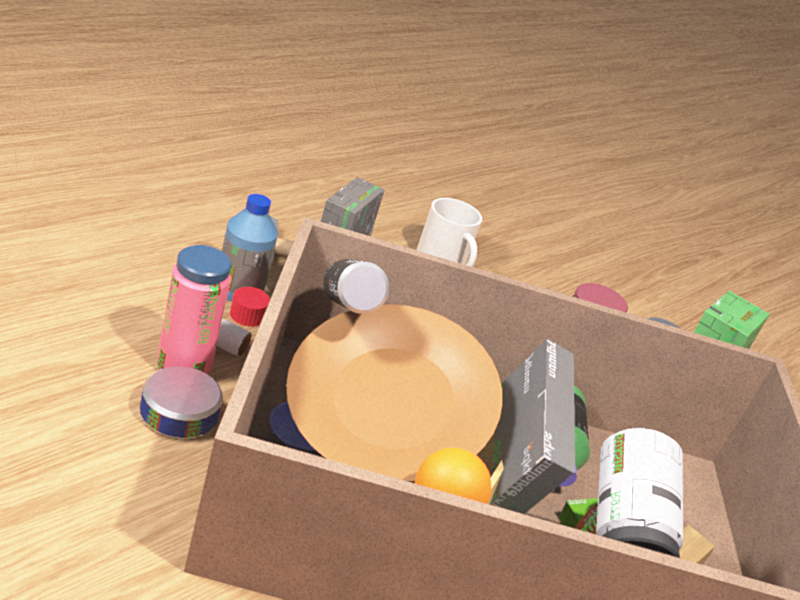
depth reading for the jar at pixel column 194, row 308: 104.3 cm
farther object (the can at pixel column 181, row 402 | pixel column 303, row 528): the can at pixel column 181, row 402
line length the can at pixel column 181, row 402 to the jar at pixel column 194, row 308: 10.1 cm
more distant of pixel column 158, row 225 / the plate at pixel column 393, row 389: pixel column 158, row 225
pixel column 522, row 321 compared to pixel column 439, row 186, nearer: pixel column 522, row 321
camera-to-pixel column 375, row 353 distance: 105.1 cm
distance from pixel column 303, row 528 to pixel column 774, row 349: 98.6 cm
